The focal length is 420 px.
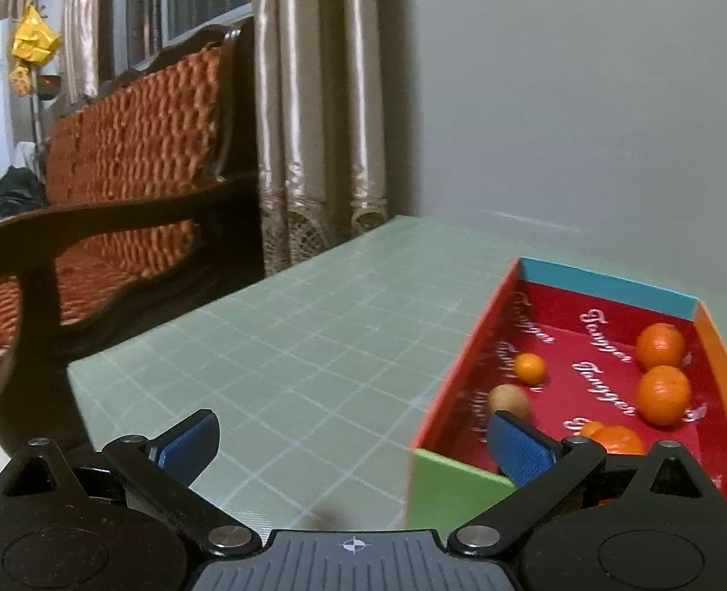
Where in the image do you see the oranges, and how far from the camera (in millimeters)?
(663, 394), 210 millimeters

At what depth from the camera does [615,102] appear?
0.467 metres

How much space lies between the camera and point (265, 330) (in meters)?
0.344

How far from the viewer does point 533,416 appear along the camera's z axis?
0.240 metres

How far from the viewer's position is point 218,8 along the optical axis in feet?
3.448

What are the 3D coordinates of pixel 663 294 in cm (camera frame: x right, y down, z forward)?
(24.1, -0.4, 27.8)

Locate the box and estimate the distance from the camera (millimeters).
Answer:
[468, 493], 140 millimeters

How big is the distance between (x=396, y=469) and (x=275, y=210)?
21.51 inches

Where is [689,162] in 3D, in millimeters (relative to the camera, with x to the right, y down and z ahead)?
(442, -186, 427)

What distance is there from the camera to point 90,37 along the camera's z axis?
1260 mm

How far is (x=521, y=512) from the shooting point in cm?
6.5

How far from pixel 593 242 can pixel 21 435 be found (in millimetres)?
913

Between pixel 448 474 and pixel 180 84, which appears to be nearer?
pixel 448 474

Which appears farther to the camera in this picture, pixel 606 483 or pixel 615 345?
pixel 615 345

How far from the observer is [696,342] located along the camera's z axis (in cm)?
24.9

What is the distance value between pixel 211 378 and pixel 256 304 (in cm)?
11.8

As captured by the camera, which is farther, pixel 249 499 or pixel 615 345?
pixel 615 345

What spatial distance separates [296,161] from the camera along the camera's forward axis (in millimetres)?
636

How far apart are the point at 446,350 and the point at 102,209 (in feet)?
1.643
